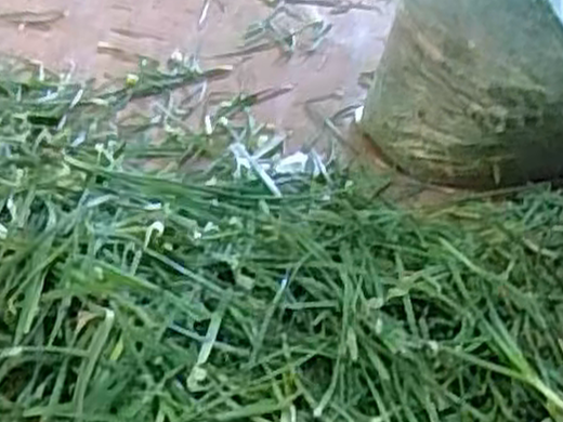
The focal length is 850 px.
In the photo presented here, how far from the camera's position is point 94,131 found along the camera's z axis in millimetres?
1395

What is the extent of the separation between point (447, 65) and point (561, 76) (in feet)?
0.542

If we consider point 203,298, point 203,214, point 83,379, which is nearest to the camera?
point 83,379

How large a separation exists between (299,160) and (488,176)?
29.1cm

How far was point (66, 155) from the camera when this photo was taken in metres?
1.239

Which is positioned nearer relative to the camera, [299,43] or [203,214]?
[203,214]

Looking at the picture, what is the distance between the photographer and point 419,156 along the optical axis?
132.2 centimetres

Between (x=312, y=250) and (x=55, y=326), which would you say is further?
(x=312, y=250)

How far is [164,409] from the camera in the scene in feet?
2.770

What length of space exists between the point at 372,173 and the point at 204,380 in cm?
55.4

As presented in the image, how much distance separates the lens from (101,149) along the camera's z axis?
124.3cm

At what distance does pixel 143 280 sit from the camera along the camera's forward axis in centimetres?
96.5

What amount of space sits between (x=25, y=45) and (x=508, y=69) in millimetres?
961

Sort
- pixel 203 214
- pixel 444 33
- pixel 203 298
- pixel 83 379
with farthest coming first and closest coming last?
pixel 444 33 > pixel 203 214 > pixel 203 298 > pixel 83 379

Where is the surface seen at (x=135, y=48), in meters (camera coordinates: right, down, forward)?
(-0.295, -0.330, 1.715)

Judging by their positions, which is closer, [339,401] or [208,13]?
[339,401]

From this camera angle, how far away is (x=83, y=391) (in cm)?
84.1

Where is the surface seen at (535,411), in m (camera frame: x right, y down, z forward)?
(0.257, 0.202, 0.870)

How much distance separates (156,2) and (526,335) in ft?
4.142

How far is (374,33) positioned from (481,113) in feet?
1.755

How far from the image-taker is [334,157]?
4.480 ft

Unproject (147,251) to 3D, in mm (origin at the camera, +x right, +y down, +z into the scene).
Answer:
(-157, 47, 1008)

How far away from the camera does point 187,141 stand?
1.378 metres
